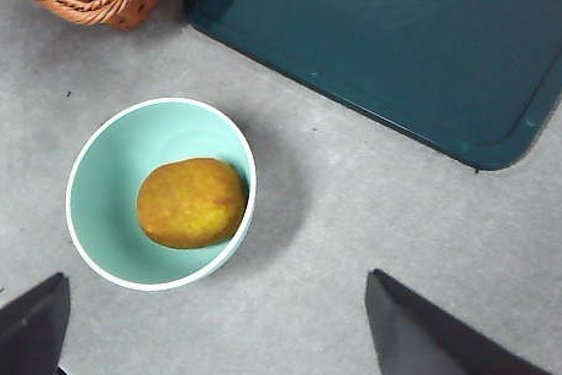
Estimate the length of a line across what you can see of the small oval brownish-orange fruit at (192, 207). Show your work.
Real span ≈ 5.6 cm
Edge pixels: (192, 158), (192, 248)
Span in the image = 248 - 158 = 90 px
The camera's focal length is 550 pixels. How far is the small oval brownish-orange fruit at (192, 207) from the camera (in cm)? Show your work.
Distance from the camera = focal length × real span / span in the image = 550 × 5.6 / 90 = 34.2 cm
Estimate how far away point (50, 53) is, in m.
0.461
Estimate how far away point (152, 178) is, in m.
0.352
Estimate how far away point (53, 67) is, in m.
0.455
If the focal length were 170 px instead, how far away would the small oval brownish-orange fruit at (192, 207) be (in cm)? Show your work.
Distance from the camera = focal length × real span / span in the image = 170 × 5.6 / 90 = 10.6 cm
